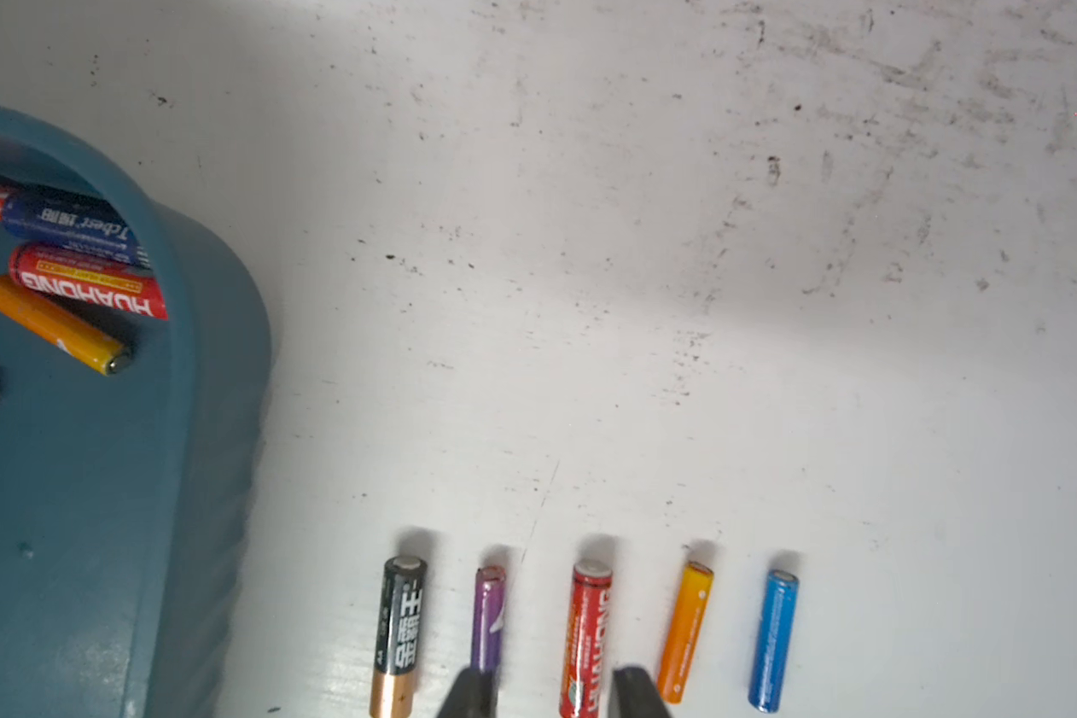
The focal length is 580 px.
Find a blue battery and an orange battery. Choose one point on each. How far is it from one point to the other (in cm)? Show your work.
Blue battery: pixel (784, 583), depth ≈ 18.9 cm
Orange battery: pixel (38, 313), depth ≈ 17.6 cm
Offset across the image ≈ 24.8 cm
Depth offset = 18.9 − 17.6 = 1.3 cm
Total distance = √(offset across the image² + depth offset²) = √(24.8² + 1.3²) = 24.8 cm
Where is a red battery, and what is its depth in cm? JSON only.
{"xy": [590, 576], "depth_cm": 18.4}
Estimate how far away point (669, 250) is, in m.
0.189
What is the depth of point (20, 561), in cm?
18.8
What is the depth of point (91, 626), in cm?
18.9
